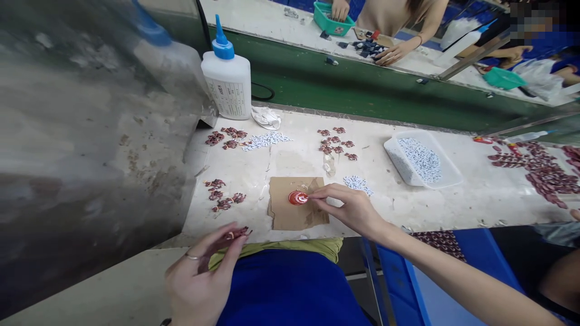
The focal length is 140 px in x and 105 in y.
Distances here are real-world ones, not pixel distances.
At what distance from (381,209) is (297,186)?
0.741 feet

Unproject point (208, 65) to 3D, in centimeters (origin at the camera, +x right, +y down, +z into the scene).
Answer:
(-11.6, -19.2, 20.8)

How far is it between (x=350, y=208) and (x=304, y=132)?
0.263 m

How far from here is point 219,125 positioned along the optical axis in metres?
0.332

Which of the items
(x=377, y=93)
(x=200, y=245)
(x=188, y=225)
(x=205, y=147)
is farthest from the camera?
(x=377, y=93)

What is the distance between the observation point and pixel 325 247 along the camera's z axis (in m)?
0.424

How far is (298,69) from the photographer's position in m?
0.488

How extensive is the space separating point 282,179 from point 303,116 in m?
0.245

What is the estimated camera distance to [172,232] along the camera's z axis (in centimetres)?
21.5

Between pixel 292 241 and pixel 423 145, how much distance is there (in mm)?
547

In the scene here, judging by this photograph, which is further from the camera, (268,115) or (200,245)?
(268,115)

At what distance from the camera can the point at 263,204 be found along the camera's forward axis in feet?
0.945

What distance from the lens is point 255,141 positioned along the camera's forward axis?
1.099ft

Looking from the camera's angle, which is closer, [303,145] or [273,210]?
[273,210]

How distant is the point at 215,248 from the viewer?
0.202m

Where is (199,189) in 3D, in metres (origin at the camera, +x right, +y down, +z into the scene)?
(-0.170, 0.067, 0.275)

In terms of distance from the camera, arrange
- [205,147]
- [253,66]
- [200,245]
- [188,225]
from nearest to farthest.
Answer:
[200,245], [188,225], [205,147], [253,66]

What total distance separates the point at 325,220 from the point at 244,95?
36.7cm

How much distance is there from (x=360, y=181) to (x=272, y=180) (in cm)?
22.4

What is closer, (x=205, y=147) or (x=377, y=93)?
(x=205, y=147)

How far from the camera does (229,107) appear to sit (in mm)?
294

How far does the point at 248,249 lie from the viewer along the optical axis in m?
0.362

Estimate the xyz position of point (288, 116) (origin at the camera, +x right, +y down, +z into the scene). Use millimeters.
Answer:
(4, -172, 387)
